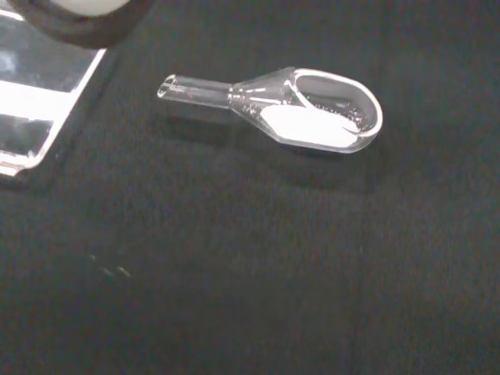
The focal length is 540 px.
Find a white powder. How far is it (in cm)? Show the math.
Location: (306, 126)
Edges: (262, 117), (351, 132)
Size in the image = sqrt((351 - 262)**2 + (132 - 117)**2) = 90 px
Actual size ~ 4.4 cm
Distance = focal length * actual size / size in the image = 540 * 4.4 / 90 = 26.4 cm
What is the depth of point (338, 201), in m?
0.25
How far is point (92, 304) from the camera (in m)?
0.21
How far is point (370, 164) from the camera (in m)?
0.26
